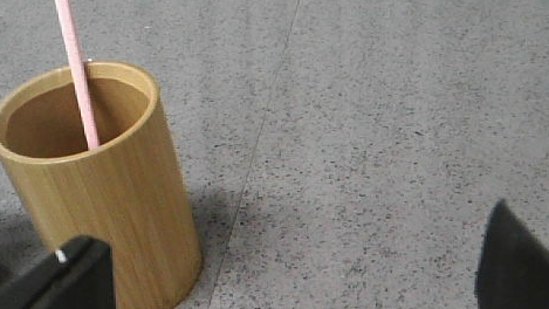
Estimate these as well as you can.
1. Gripper's trailing side when heading for the bamboo cylinder at x=118, y=192, camera view: right or left?
Right.
2. Suppose a check flags an error unless the bamboo cylinder at x=118, y=192 sits right of the gripper from the camera's view. Would the check pass?
No.
